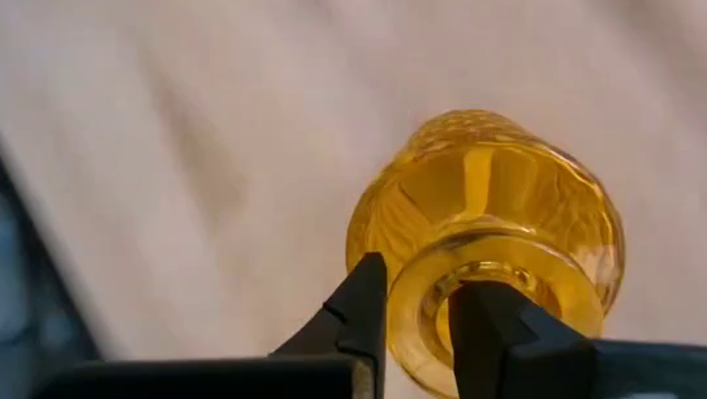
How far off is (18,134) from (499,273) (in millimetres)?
267

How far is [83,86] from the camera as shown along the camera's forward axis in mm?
224

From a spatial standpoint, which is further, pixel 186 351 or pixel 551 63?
pixel 186 351

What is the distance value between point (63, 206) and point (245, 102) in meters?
0.121

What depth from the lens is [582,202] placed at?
0.322 ft

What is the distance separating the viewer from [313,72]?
7.40 inches

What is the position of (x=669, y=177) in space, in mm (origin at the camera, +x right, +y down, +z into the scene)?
(119, -8, 151)

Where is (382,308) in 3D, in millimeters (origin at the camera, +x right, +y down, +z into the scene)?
(5, 19, 74)

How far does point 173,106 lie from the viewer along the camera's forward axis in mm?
209

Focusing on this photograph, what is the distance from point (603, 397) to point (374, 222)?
7.2 centimetres

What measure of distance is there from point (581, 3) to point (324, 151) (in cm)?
11.8

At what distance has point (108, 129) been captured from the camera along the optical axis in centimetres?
22.1

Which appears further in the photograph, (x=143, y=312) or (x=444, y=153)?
(x=143, y=312)

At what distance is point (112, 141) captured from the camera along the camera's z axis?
0.221m

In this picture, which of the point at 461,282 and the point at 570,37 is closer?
the point at 461,282

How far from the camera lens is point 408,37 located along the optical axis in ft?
0.575

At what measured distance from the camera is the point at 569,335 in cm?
6.2

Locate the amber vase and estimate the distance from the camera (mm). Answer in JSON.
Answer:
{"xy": [490, 230], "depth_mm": 88}
